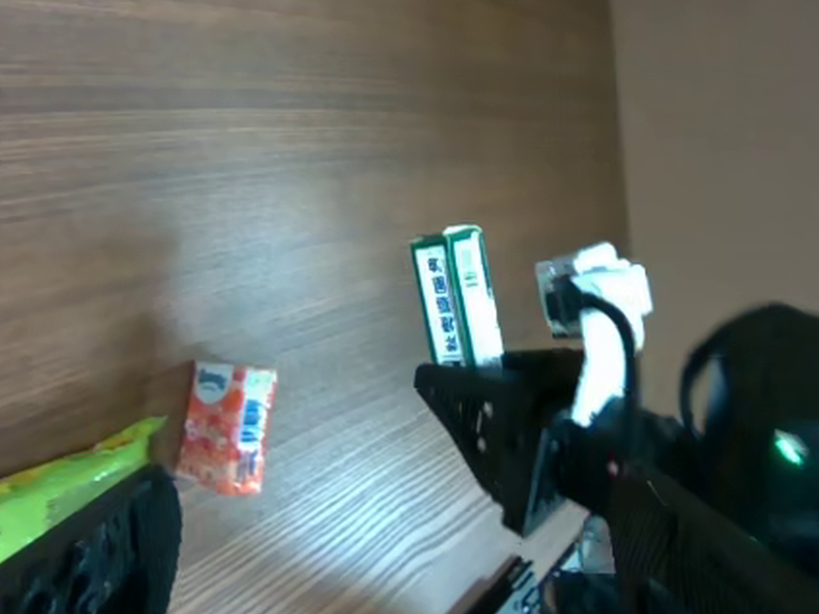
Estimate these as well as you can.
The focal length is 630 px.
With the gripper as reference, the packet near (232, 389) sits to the left.
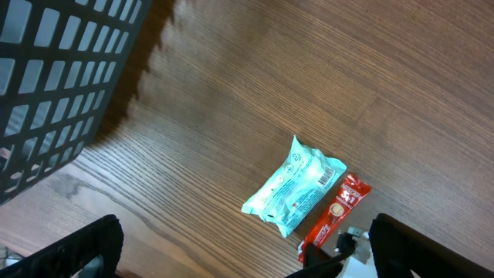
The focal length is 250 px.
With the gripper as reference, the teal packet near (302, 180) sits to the right.
